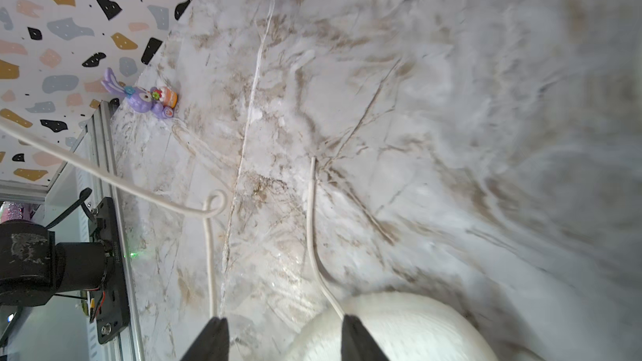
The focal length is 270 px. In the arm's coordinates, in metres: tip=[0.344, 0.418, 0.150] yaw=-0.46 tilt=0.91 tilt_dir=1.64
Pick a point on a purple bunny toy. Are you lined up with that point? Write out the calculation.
Purple bunny toy: pixel (144, 103)
Where the gripper would land if lowered straight down: (373, 297)
Offset right in the image: about -0.278 m
Offset up in the image: about 0.213 m
Image right, in the arm's axes = (cos(yaw), sin(yaw)) = (cos(-0.46), sin(-0.46)) = (0.896, -0.444)
Image up, in the arm's axes = (-sin(yaw), cos(yaw)) = (0.444, 0.896)
Move = offset right * image right + offset up * image up = -0.278 * (0.896, -0.444) + 0.213 * (0.444, 0.896) = (-0.155, 0.314) m
Goal = tip + move = (0.344, 0.418) + (-0.155, 0.314) = (0.189, 0.732) m
Distance to move = sqrt((-0.155)^2 + 0.314^2) = 0.350 m
Lined up (within 0.02 m)? 0.350 >= 0.02, so no
